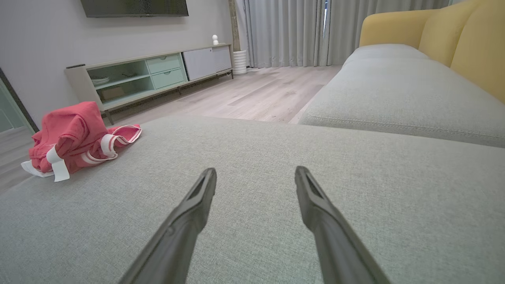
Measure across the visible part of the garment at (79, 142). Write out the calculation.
Actual span ~ 10.8 cm
Endpoints: (64, 107), (89, 166)
Span in pixels = sqrt((89 - 64)**2 + (166 - 107)**2) = 64 px
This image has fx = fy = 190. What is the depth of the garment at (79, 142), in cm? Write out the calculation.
Distance = focal length * actual span / span in pixels = 190 * 10.8 / 64 = 32.1 cm
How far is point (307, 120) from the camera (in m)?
0.589
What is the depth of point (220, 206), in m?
0.229
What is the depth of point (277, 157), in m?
0.298
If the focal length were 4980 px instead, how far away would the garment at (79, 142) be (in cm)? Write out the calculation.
Distance = focal length * actual span / span in pixels = 4980 * 10.8 / 64 = 840.4 cm
